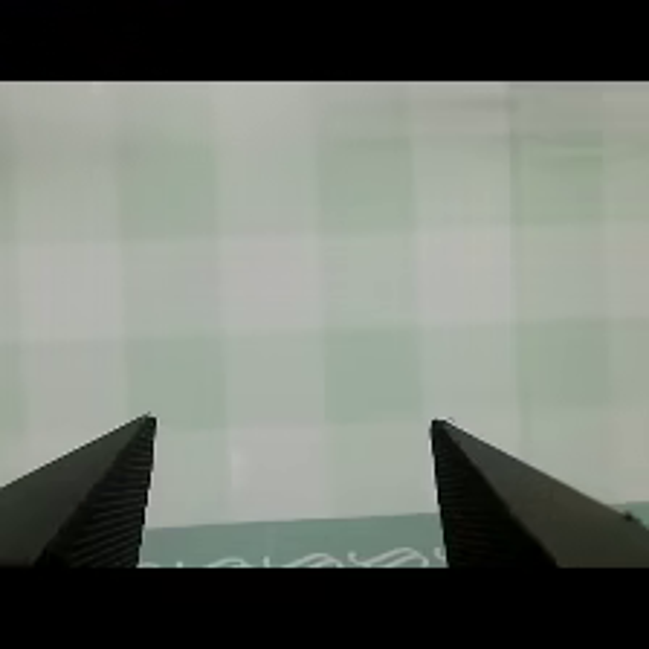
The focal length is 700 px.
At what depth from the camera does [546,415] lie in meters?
0.285

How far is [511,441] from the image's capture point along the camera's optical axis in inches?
11.19

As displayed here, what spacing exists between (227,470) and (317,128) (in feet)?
0.469

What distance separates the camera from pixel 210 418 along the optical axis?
280 mm

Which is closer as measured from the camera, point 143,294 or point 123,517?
point 123,517

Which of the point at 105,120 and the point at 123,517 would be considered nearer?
the point at 123,517

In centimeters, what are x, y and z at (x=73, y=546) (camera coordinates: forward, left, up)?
(8.4, 2.8, -2.6)

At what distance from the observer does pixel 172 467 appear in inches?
11.00

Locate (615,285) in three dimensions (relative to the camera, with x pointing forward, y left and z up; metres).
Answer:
(0.286, -0.129, 0.021)

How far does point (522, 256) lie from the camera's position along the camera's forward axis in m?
0.285

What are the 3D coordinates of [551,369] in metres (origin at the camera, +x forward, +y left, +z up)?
(0.285, -0.102, -0.014)

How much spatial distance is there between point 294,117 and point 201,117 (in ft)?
0.122

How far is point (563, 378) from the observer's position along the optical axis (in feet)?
0.935

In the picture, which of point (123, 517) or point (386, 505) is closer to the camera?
point (123, 517)

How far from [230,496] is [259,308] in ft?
0.252

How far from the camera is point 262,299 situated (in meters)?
0.280

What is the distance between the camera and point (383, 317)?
28.2 centimetres

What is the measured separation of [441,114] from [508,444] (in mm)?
138

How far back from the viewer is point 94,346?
0.913 ft

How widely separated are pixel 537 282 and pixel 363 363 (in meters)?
0.079

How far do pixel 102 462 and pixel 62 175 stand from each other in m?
0.208
